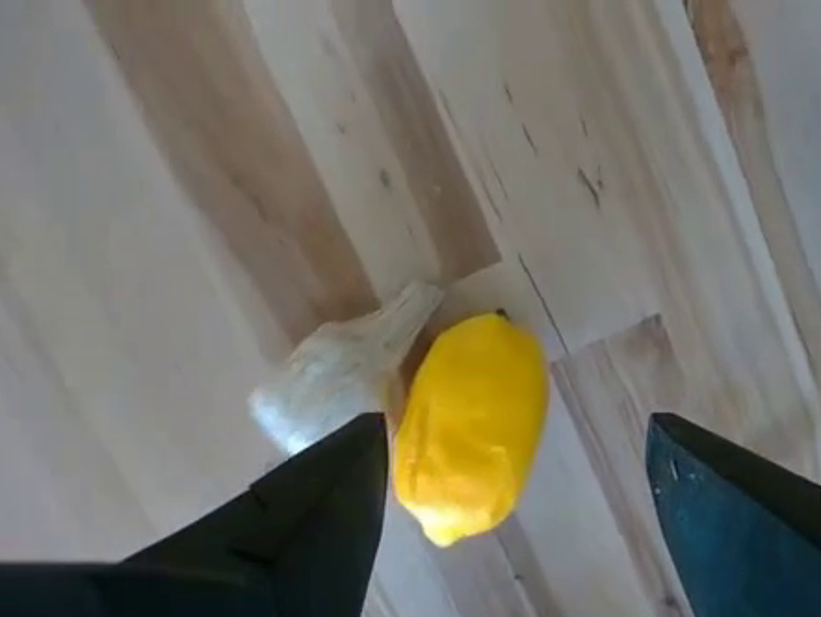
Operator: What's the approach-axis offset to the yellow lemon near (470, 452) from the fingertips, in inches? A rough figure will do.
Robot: Roughly 2 inches.
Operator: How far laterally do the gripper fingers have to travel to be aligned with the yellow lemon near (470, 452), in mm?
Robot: Left: 10 millimeters.
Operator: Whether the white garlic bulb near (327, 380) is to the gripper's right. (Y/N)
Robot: N.
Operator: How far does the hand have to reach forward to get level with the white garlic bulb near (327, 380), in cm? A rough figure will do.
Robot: Roughly 6 centimeters.
